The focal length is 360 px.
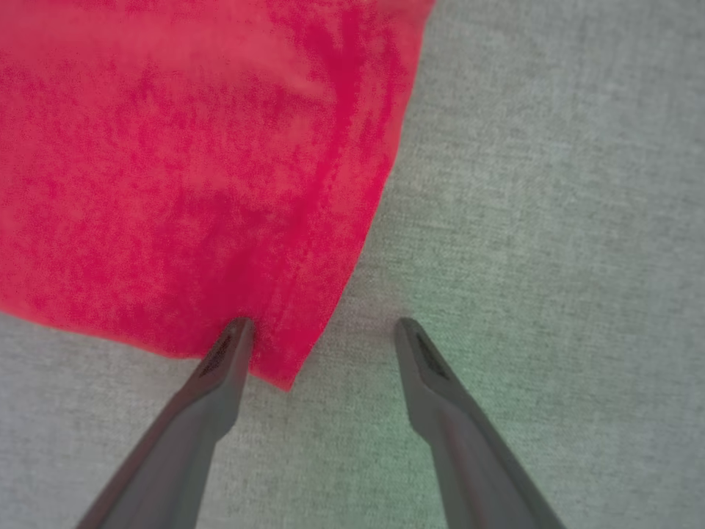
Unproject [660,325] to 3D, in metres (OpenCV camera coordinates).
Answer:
(0.092, 0.018, 0.115)

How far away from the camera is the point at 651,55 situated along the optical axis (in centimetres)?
10.9

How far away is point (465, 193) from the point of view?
0.10m

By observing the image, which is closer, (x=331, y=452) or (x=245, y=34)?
(x=245, y=34)

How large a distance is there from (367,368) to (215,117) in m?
0.08

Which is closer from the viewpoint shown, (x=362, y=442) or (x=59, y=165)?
(x=59, y=165)

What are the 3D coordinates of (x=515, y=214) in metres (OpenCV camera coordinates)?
(0.046, -0.014, 0.106)

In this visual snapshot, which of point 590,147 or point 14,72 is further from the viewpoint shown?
point 590,147

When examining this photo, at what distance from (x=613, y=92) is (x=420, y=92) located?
5.6 centimetres

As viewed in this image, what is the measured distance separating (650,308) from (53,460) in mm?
186

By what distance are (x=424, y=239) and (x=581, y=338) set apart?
0.183 feet

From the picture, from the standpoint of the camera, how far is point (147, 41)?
0.280 ft

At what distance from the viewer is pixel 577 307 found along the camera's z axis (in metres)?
0.11

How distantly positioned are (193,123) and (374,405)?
0.303 ft

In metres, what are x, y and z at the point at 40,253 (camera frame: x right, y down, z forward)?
(-0.085, -0.003, 0.090)

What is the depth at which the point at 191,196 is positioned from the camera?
0.297ft

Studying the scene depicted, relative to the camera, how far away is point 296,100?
0.09 meters

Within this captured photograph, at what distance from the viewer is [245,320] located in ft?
0.31

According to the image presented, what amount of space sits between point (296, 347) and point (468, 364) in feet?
0.17

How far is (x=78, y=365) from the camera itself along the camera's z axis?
0.320ft

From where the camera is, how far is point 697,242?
0.374 feet
